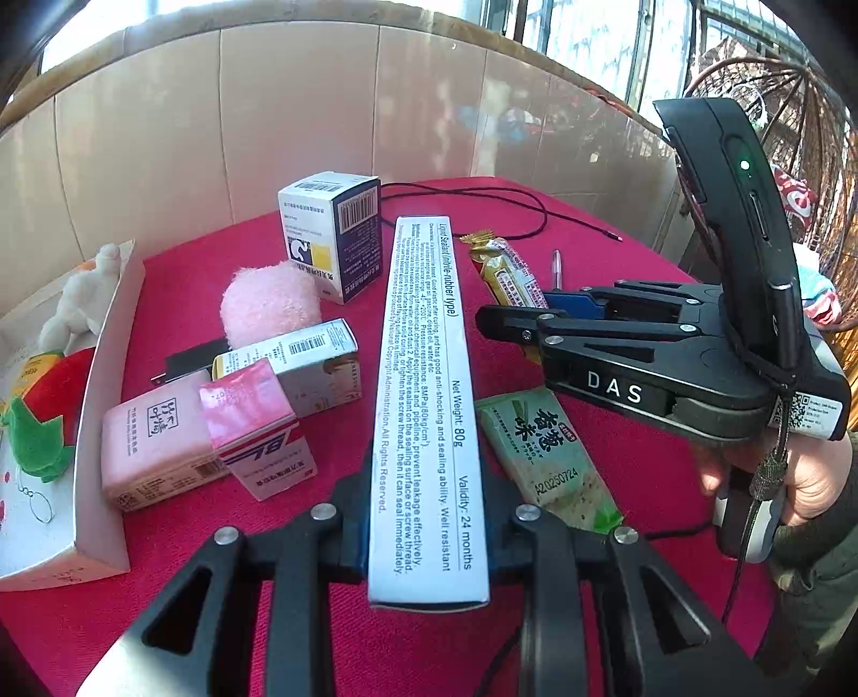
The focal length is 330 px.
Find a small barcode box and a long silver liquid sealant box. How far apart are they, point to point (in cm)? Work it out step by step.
Small barcode box: pixel (328, 211), depth ≈ 17.2 cm
Long silver liquid sealant box: pixel (427, 526), depth ≈ 7.4 cm
Offset in the image plane ≈ 14.0 cm
Depth offset = 17.2 - 7.4 = 9.8 cm
Distance = √(offset in the image plane² + depth offset²) = √(14.0² + 9.8²) = 17.1 cm
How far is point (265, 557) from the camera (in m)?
0.066
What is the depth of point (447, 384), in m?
0.100
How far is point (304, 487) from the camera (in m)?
0.134
